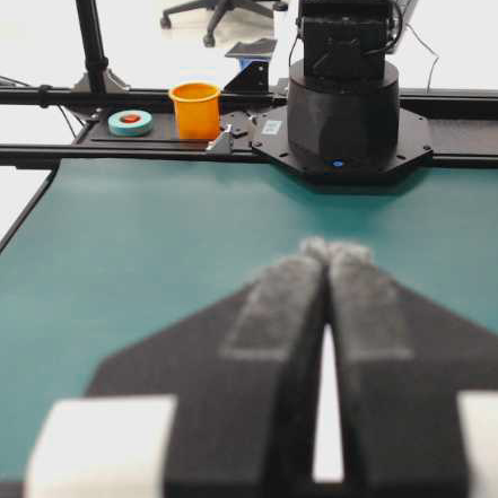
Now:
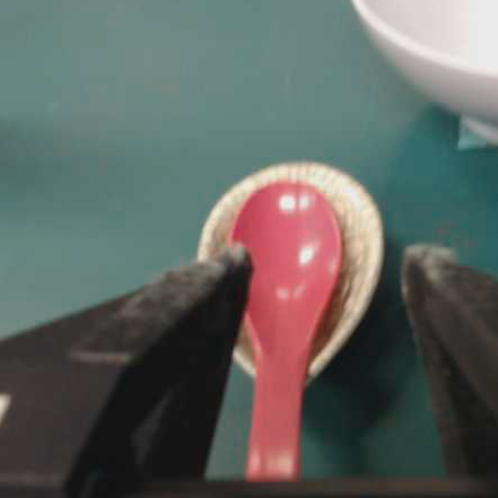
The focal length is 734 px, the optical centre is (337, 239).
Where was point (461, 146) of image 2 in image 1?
out of view
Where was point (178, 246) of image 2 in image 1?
out of view
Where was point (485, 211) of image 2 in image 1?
out of view
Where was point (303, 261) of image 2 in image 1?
out of view
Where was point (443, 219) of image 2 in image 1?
out of view
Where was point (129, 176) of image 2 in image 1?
out of view
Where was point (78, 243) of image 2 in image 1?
out of view
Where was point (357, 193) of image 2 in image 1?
out of view
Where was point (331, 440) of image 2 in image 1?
out of view
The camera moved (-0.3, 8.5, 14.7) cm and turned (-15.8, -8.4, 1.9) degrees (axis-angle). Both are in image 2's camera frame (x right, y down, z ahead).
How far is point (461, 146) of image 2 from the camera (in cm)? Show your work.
Same point in image 1: out of view, so can't triangulate
Depth by eye ~ 30.3 cm
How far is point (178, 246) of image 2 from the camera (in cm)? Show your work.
Same point in image 1: out of view, so can't triangulate
Depth by eye ~ 27.8 cm
